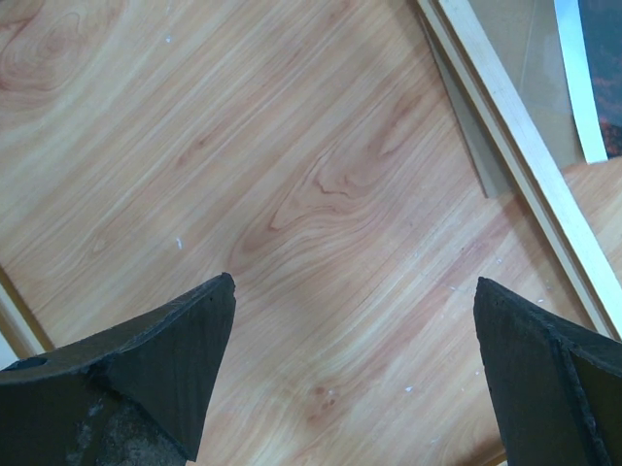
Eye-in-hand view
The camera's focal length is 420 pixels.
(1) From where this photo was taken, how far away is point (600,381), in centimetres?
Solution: approx. 6.9 centimetres
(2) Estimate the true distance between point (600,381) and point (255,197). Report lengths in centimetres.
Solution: approx. 22.4 centimetres
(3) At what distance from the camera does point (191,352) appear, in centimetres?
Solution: approx. 11.4 centimetres
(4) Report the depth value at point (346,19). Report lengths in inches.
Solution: approx. 10.5 inches
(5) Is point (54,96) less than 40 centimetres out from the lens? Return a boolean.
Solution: true
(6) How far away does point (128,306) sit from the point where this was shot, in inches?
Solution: approx. 10.7 inches
